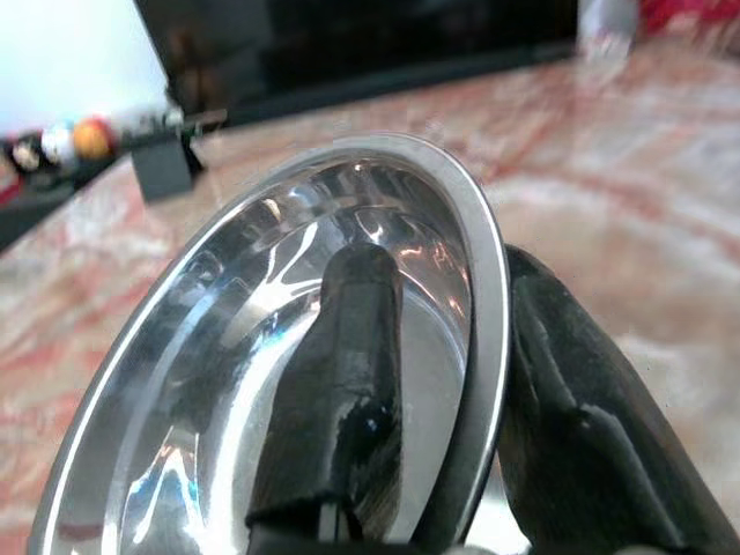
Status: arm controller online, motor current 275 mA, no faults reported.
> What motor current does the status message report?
The reported motor current is 275 mA.
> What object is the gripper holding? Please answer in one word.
Bowl
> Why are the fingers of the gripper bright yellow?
They are black, not yellow.
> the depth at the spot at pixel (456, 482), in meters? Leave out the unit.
0.059
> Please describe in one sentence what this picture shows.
Two black gripper fingers grasp the rim of a shiny metal bowl above a surface with a reddish and cream marbled pattern, with blurred objects in the background.
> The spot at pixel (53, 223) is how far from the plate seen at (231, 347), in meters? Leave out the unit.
0.577
